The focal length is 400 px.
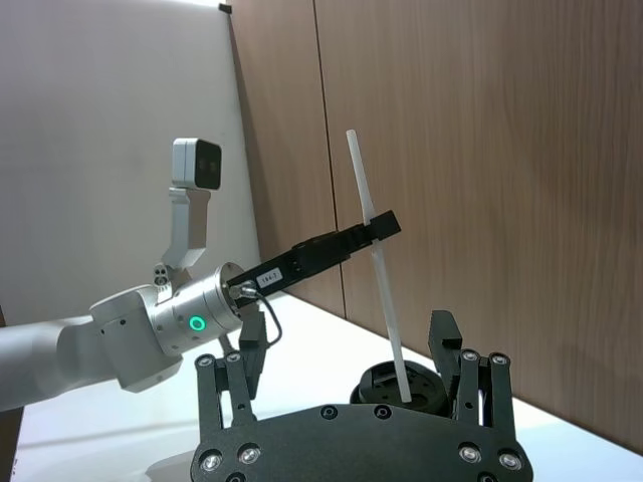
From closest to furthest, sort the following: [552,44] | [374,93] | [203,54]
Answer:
1. [552,44]
2. [374,93]
3. [203,54]

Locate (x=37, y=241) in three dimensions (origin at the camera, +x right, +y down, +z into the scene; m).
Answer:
(-0.550, 0.003, 0.759)

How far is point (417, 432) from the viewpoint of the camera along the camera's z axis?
4.18 inches

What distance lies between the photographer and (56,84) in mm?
740

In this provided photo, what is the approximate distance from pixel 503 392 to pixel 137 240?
862 mm

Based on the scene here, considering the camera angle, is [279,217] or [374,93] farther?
[279,217]

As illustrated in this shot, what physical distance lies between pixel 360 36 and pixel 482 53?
0.204 metres

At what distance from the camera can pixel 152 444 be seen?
1.453 feet

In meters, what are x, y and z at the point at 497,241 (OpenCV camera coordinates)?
(0.196, 0.001, 0.440)

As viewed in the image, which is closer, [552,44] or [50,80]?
[552,44]

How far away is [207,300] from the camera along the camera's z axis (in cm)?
32.0

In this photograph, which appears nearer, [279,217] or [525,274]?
[525,274]

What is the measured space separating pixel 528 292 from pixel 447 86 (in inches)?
9.71

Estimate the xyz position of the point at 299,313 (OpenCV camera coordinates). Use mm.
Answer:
(-44, 147, 790)

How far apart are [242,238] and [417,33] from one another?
2.144 ft

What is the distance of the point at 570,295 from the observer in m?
0.386

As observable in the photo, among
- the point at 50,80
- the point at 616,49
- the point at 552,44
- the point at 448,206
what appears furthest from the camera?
the point at 50,80

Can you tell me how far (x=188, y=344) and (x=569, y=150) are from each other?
1.247 ft

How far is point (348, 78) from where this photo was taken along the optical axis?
1.938 feet

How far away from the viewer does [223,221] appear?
958mm

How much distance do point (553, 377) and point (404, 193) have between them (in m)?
0.279

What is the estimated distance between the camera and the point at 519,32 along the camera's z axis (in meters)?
0.372

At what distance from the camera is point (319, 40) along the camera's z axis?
62.7cm
